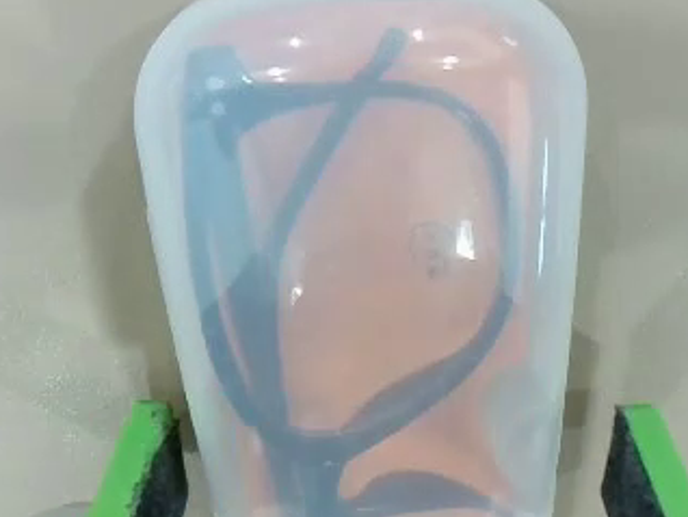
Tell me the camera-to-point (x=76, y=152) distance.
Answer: ~12.5 centimeters
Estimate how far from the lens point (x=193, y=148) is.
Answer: ~10.6 centimeters
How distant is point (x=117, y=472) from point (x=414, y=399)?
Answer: ~4.9 centimeters
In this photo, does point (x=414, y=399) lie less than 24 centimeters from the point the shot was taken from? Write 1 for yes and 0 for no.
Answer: 1
